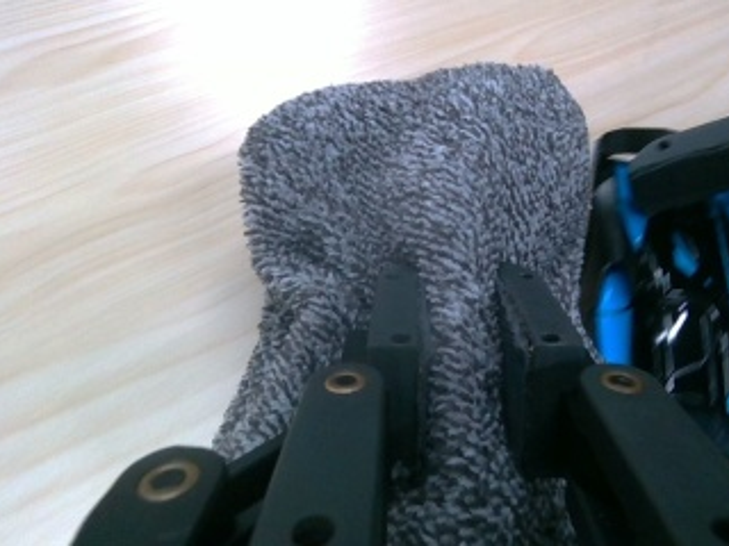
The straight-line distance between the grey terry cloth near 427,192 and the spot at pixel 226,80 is 13.6 cm.
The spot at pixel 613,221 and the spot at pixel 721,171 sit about 3.0 cm from each other.
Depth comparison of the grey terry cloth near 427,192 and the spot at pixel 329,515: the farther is the grey terry cloth near 427,192.
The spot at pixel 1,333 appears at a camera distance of 14.2 cm.
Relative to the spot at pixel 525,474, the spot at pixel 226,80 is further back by 11.7 cm.
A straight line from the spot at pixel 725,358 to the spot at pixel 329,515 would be 11.4 cm long.
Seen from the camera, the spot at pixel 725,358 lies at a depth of 11.5 cm.
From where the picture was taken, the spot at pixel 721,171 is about 12.4 cm away.
